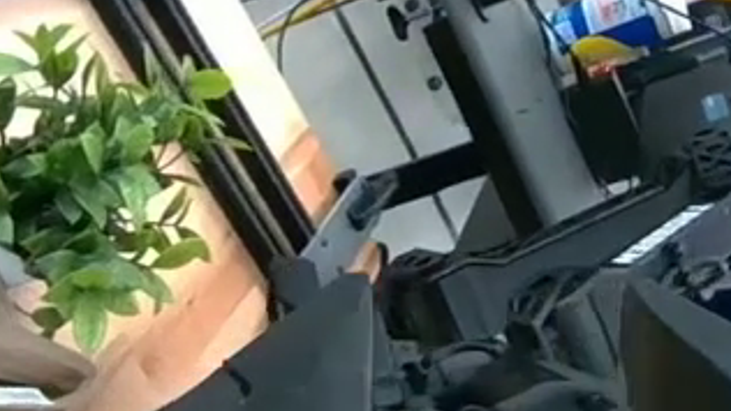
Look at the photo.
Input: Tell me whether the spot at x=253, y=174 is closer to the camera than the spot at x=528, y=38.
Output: Yes.
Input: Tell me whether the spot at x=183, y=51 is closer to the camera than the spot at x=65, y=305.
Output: No.
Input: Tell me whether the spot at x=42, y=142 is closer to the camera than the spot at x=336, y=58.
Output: Yes.
